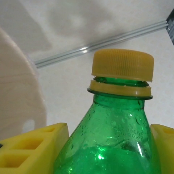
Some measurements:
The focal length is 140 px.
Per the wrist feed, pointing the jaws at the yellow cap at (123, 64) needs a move up.
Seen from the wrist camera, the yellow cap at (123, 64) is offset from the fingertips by 0.7 centimetres right.
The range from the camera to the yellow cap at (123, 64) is 7.1 centimetres.
